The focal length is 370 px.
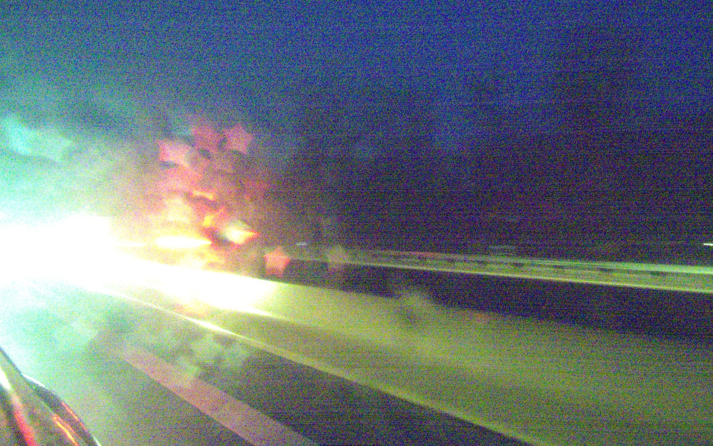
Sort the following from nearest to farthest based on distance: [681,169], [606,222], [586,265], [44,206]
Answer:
[44,206], [586,265], [606,222], [681,169]

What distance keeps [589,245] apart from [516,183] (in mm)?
12890

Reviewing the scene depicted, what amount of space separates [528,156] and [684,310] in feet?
79.8

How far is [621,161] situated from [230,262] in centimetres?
2202

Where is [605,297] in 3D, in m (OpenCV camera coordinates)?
(2.48, 0.71, 3.61)

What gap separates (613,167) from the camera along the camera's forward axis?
22825 mm

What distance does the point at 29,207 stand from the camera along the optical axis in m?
4.08

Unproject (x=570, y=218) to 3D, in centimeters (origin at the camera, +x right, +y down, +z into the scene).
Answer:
(1519, -20, 2560)

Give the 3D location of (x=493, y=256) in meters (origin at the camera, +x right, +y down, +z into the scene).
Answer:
(8.17, 1.94, 21.22)

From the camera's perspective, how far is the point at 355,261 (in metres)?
6.08

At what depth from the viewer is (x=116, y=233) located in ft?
177

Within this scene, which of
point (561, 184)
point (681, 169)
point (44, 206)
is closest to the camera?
point (44, 206)

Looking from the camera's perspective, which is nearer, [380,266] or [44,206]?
[44,206]

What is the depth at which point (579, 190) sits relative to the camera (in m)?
24.9

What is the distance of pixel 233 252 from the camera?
8.43 metres

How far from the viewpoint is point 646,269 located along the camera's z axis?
54.6ft

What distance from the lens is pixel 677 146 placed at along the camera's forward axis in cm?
3186

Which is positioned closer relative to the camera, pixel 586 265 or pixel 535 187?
pixel 586 265

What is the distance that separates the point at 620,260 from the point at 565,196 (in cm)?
963

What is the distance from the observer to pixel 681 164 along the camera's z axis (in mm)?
31706

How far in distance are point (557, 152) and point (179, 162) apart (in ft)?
90.2

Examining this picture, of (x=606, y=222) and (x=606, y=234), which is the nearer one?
(x=606, y=222)

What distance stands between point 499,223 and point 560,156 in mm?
13839
